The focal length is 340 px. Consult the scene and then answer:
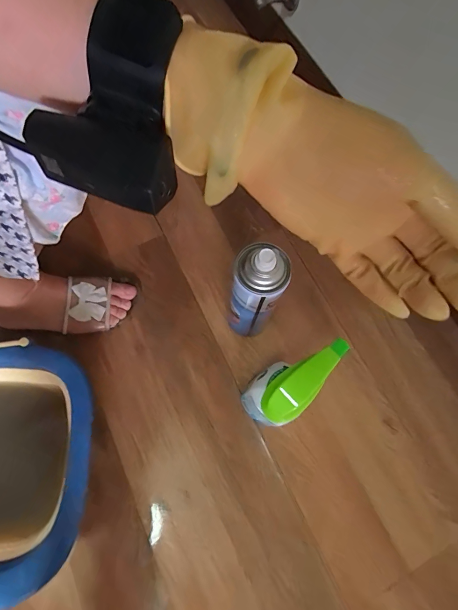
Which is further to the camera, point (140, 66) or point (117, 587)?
point (117, 587)

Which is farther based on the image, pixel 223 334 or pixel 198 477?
pixel 223 334

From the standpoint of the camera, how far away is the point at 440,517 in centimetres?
47.1

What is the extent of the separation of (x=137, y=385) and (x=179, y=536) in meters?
0.211

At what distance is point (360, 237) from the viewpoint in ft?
0.628

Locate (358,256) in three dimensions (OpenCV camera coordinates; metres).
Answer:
(0.082, -0.031, 0.214)

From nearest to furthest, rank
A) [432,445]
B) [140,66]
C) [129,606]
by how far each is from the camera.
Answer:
[140,66]
[129,606]
[432,445]

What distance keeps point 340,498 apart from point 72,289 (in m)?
0.485

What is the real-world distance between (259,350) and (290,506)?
21.9 cm

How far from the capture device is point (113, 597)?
43.6cm

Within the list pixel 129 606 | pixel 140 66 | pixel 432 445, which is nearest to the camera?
pixel 140 66

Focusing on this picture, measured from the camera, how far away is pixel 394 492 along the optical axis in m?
0.480

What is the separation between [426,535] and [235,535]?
0.862 feet

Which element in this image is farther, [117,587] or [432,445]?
[432,445]

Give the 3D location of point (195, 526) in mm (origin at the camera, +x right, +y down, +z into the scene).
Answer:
(-45, 299, 456)

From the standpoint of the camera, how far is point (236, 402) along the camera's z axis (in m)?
0.512

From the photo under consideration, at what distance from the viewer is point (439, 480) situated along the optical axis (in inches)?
19.11

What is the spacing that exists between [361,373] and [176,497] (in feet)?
1.077

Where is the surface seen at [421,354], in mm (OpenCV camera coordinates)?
(302, 77, 529)

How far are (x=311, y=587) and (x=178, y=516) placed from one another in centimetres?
19.2

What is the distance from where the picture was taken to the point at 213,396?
51.3cm

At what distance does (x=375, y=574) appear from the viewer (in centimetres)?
45.0

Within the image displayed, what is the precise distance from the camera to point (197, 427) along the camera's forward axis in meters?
0.496
